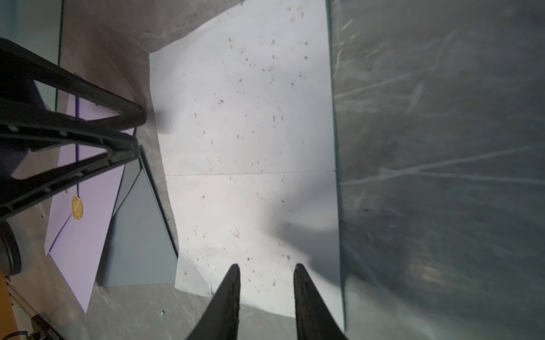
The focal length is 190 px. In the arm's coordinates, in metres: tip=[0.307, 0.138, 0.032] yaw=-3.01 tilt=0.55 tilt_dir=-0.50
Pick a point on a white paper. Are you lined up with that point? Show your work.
White paper: at (241, 79)
Going straight down, the gripper lands at: (284, 250)
Offset right in the image: about -0.029 m
Offset up in the image: about 0.094 m
Image right, in the arm's axes = (cos(yaw), sin(yaw)) = (cos(-3.01), sin(-3.01)) = (-0.991, -0.131)
Image up, in the arm's axes = (-sin(yaw), cos(yaw)) = (0.131, -0.991)
Move = offset right * image right + offset up * image up = -0.029 * (-0.991, -0.131) + 0.094 * (0.131, -0.991) = (0.041, -0.089) m
Goal = tip + move = (0.307, 0.138) + (0.041, -0.089) = (0.348, 0.049) m
Length of the move = sqrt(0.041^2 + (-0.089)^2) = 0.098 m
Lined up (within 0.02 m)? 0.098 >= 0.02, so no
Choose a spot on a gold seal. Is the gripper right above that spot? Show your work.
Gold seal: at (76, 202)
Going straight down, the gripper lands at: (284, 250)
Offset right in the image: about -0.233 m
Offset up in the image: about -0.005 m (measured parallel to the ground, though from here the point appears above the landing spot)
Image right, in the arm's axes = (cos(yaw), sin(yaw)) = (cos(-3.01), sin(-3.01)) = (-0.991, -0.131)
Image up, in the arm's axes = (-sin(yaw), cos(yaw)) = (0.131, -0.991)
Move = offset right * image right + offset up * image up = -0.233 * (-0.991, -0.131) + (-0.005) * (0.131, -0.991) = (0.230, 0.035) m
Goal = tip + move = (0.307, 0.138) + (0.230, 0.035) = (0.537, 0.173) m
Length of the move = sqrt(0.230^2 + 0.035^2) = 0.233 m
Lined up (within 0.02 m)? 0.233 >= 0.02, so no
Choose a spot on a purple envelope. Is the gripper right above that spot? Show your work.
Purple envelope: at (74, 237)
Going straight down, the gripper lands at: (284, 250)
Offset right in the image: about -0.243 m
Offset up in the image: about -0.044 m (measured parallel to the ground, though from here the point appears above the landing spot)
Image right, in the arm's axes = (cos(yaw), sin(yaw)) = (cos(-3.01), sin(-3.01)) = (-0.991, -0.131)
Image up, in the arm's axes = (-sin(yaw), cos(yaw)) = (0.131, -0.991)
Move = offset right * image right + offset up * image up = -0.243 * (-0.991, -0.131) + (-0.044) * (0.131, -0.991) = (0.235, 0.075) m
Goal = tip + move = (0.307, 0.138) + (0.235, 0.075) = (0.542, 0.213) m
Length of the move = sqrt(0.235^2 + 0.075^2) = 0.247 m
Lined up (within 0.02 m)? 0.247 >= 0.02, so no
